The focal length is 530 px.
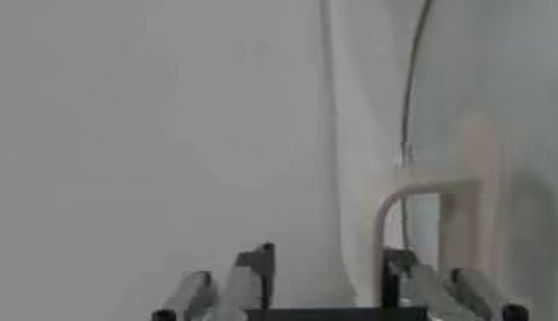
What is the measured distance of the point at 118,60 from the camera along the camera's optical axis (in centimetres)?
52.4

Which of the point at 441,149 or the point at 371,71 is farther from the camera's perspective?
the point at 371,71

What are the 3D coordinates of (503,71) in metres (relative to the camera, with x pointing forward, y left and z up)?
(0.217, -0.094, 0.037)

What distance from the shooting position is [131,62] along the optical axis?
1.727 feet

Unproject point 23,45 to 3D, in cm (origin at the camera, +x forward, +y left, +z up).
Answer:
(50.8, 24.5, 11.0)

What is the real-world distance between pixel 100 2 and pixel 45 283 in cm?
30.9

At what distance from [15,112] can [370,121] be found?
0.349 meters

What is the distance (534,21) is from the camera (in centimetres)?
19.1

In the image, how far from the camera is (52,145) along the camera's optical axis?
1.782 ft

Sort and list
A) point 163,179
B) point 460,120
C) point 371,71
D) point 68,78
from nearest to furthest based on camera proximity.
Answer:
1. point 460,120
2. point 371,71
3. point 68,78
4. point 163,179

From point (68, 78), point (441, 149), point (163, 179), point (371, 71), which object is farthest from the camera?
point (163, 179)

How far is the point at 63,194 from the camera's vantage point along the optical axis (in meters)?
0.561

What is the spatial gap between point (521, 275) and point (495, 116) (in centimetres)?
8.0

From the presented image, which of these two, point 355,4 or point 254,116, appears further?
point 254,116

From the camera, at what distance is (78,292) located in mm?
599

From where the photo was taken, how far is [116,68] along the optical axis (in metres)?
0.527

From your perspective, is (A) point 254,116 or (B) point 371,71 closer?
(B) point 371,71

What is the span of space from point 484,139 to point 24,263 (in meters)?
0.508

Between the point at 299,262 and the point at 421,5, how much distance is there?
0.395m

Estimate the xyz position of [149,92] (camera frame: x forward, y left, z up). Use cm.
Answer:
(53.9, 13.1, 6.9)

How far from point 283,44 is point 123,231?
0.867ft

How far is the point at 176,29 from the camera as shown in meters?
0.522

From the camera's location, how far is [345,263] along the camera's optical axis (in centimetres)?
62.8
